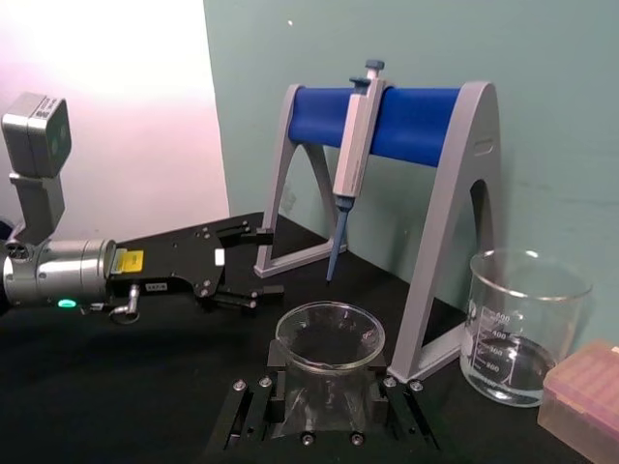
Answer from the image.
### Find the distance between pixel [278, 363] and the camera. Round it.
Approximately 6 in

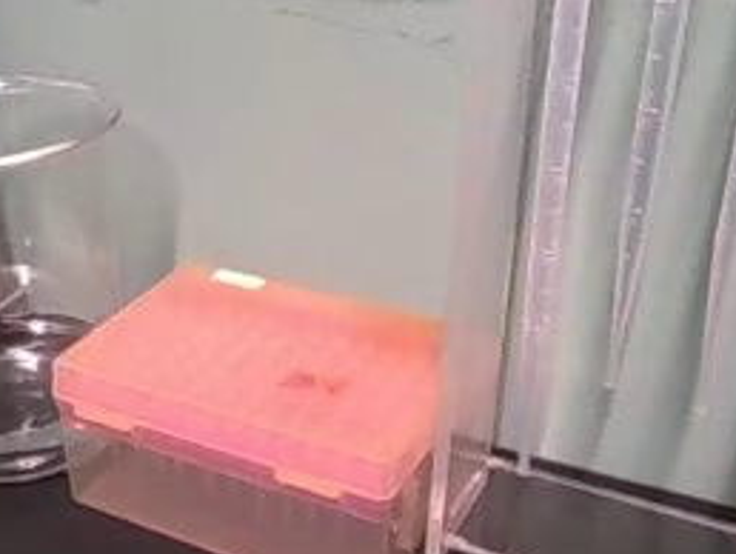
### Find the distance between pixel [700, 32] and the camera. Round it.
Approximately 12 in

